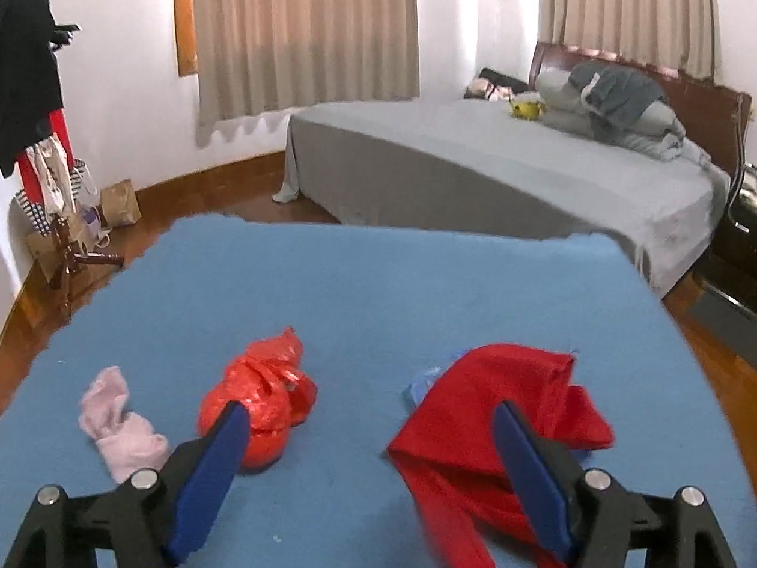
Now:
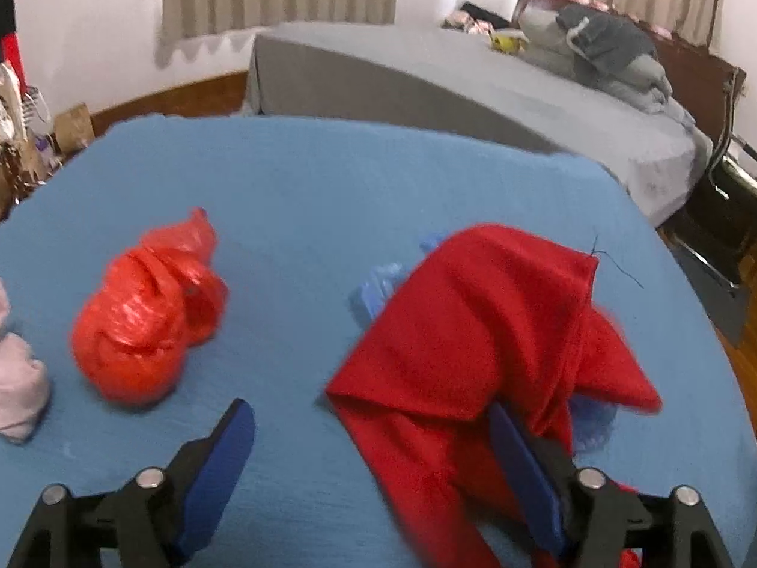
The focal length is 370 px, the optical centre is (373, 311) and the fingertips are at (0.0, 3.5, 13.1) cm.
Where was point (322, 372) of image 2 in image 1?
[384, 442]
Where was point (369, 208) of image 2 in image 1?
[412, 315]
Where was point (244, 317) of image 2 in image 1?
[328, 405]
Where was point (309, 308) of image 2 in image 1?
[373, 398]
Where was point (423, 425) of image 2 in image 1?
[449, 475]
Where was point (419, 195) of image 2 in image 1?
[450, 300]
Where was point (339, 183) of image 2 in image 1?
[387, 293]
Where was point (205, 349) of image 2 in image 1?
[300, 428]
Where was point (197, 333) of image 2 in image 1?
[295, 418]
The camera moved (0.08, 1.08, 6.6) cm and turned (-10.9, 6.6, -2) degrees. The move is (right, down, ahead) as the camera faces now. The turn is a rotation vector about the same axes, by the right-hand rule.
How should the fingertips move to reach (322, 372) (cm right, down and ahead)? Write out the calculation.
In image 1: (384, 442)
Lens distortion: too large to triangulate
Depth by eye: about 14.2 cm
Right of the camera = (x - centre x) * depth / focal length = (322 - 373) * 14.2 / 370 = -2.0 cm
Down from the camera = (y - centre y) * depth / focal length = (372 - 311) * 14.2 / 370 = 2.3 cm
Offset = (right, down, depth) - fingertips = (-2.0, 2.3, 14.2) - (0.0, 3.5, 13.1) = (-2.0, -1.2, 1.1) cm
Between the fingers? maybe
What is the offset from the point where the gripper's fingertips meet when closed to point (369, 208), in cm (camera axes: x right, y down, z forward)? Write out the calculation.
In image 1: (412, 315)
Lens distortion: small
Without the rotation = (412, 315) rotated by (10.9, -6.6, 2) degrees = (370, 245)
Shift in y = 245 - 208 = 37 px
Pixels from centre = 245 - 311 = -66 px
Depth = (focal length * move down - pixels from centre * move ahead) / shift = (370 * 1.08 - (-66) * 6.6) / 37 = (399.6 - (-435.6)) / 37 = 835.2 / 37 = 22.6 cm
Right of the camera: about -0.2 cm
Down from the camera: about -6.5 cm
Offset = (right, down, depth) - fingertips = (-0.2, -6.5, 22.6) - (0.0, 3.5, 13.1) = (-0.2, -10.0, 9.5) cm
Between the fingers? no
